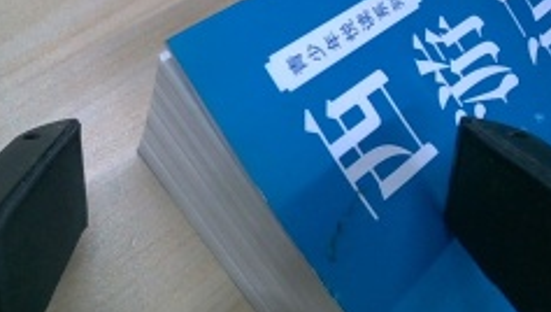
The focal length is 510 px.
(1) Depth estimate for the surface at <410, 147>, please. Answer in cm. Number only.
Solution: 11.0
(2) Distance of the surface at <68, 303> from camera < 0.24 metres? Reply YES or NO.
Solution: YES.
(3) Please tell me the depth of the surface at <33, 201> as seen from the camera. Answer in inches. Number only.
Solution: 2.8
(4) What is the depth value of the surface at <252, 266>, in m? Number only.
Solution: 0.110
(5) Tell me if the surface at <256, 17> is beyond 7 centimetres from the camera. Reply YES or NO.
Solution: YES.
